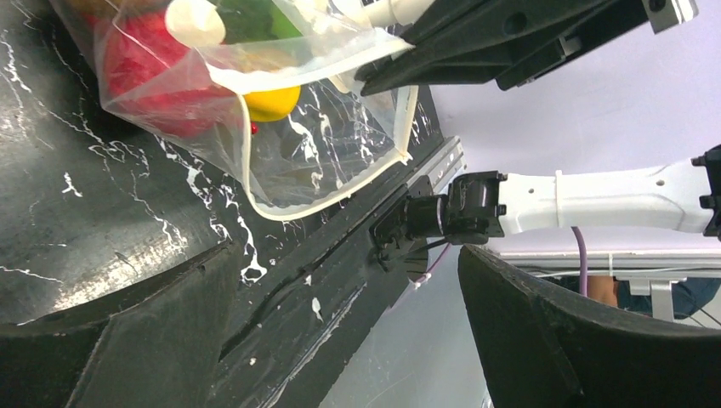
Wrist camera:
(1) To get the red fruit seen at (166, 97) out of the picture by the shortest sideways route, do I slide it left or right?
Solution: left
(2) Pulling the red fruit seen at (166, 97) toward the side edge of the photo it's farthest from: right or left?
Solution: right
